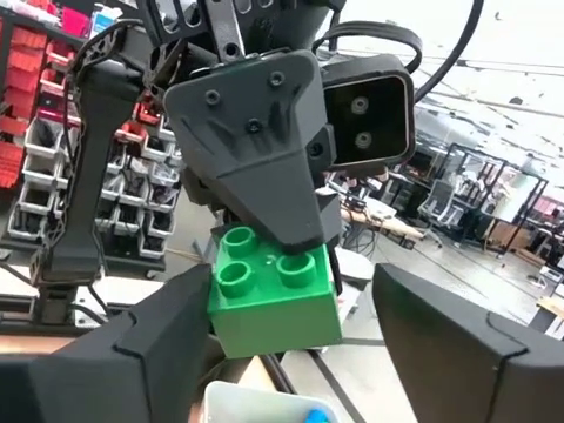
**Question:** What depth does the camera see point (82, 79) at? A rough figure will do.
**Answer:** The depth is 45 centimetres.

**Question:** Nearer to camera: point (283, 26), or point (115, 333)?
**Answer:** That would be point (115, 333).

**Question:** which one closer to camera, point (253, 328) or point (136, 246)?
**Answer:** That would be point (253, 328).

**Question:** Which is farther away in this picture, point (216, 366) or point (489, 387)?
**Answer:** point (216, 366)

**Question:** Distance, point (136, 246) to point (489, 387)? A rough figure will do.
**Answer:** Approximately 239 centimetres.

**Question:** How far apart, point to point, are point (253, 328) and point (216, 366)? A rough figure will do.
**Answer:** approx 46 centimetres

